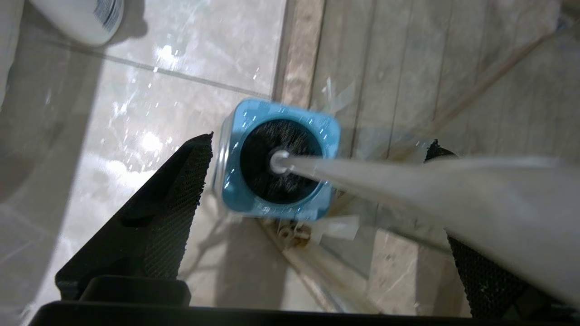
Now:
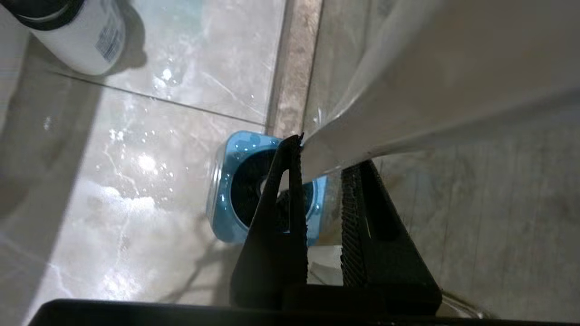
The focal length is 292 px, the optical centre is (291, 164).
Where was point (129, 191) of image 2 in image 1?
[136, 165]
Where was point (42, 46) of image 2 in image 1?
[38, 13]
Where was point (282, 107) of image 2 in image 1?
[288, 78]
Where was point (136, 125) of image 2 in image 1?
[139, 98]
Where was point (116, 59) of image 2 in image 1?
[116, 28]
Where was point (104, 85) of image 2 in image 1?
[105, 56]
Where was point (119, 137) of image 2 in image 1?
[123, 111]
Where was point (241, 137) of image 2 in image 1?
[249, 106]
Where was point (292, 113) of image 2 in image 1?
[299, 84]
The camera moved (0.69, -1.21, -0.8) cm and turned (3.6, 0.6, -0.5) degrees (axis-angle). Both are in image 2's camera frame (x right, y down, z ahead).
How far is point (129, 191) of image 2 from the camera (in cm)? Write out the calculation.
Match in image 1: (136, 165)
Lens distortion: small
Without the rotation = (136, 165) rotated by (-3.6, -0.6, 0.5) degrees = (132, 182)
Disparity in y = 182 − 191 = -9 px, too small to triangulate
Estimated depth ≈ 38.3 cm
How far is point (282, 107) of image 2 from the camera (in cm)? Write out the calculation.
Match in image 1: (288, 78)
Lens distortion: small
Without the rotation = (288, 78) rotated by (-3.6, -0.6, 0.5) degrees = (286, 98)
Disparity in y = 98 − 107 = -9 px, too small to triangulate
Estimated depth ≈ 41.3 cm
